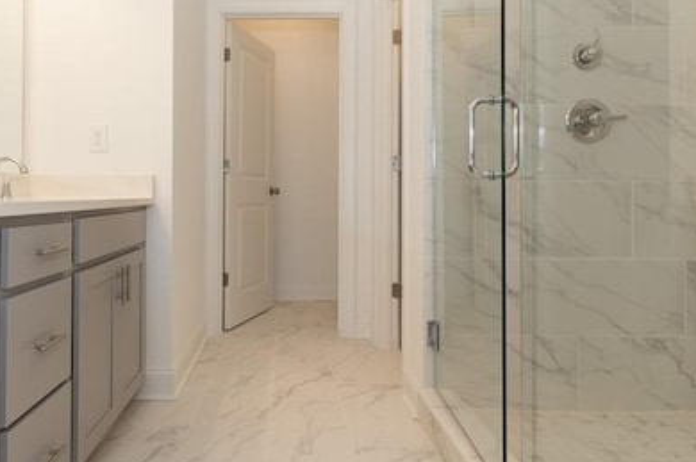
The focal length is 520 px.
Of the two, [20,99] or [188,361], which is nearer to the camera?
[20,99]

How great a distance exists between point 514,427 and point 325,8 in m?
2.45

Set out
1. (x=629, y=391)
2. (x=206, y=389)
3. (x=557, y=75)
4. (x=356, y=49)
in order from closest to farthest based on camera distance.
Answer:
(x=557, y=75) < (x=629, y=391) < (x=206, y=389) < (x=356, y=49)

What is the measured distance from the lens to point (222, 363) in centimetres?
258

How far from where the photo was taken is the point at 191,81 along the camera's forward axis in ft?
8.21

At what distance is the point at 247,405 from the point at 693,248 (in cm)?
166

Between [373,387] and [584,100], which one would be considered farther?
[373,387]

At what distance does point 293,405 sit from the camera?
2102 mm

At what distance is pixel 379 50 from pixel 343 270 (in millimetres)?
1294

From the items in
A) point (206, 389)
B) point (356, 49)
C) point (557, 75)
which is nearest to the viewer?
point (557, 75)

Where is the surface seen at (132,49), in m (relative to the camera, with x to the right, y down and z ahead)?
(-0.90, -0.76, 2.00)

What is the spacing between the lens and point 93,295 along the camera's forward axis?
1437mm

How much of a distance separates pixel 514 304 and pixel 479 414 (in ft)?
1.21

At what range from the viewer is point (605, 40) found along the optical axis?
5.53ft

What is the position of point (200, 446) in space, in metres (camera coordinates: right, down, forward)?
(-0.50, 0.71, 1.72)

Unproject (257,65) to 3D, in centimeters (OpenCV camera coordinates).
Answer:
(-62, -113, 340)

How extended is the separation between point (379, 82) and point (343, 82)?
21cm

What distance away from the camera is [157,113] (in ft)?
6.67

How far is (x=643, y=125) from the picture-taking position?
178 centimetres

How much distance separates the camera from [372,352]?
9.48 ft

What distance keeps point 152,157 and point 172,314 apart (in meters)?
0.66

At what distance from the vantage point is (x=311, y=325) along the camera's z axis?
3.40 meters

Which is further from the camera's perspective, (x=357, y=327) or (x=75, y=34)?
(x=357, y=327)
